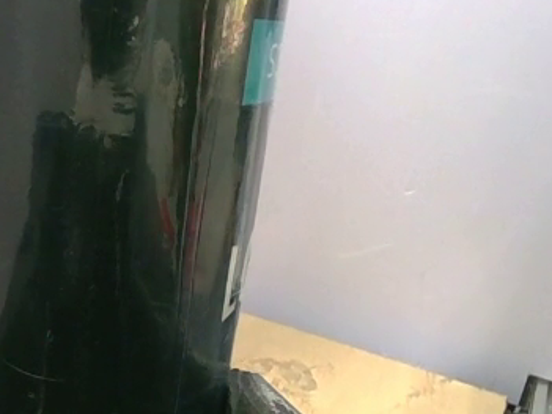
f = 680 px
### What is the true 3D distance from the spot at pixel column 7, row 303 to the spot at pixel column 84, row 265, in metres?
That's roughly 0.014 m.

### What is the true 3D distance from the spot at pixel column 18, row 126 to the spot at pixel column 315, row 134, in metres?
That's roughly 0.684 m.

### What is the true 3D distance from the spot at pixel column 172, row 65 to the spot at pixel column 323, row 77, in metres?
That's roughly 0.671 m.

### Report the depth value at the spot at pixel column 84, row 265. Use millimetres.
97 mm from the camera.

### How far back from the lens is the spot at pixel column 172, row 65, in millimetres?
92 mm, roughly.

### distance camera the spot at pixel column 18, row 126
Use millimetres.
Depth: 90 mm.

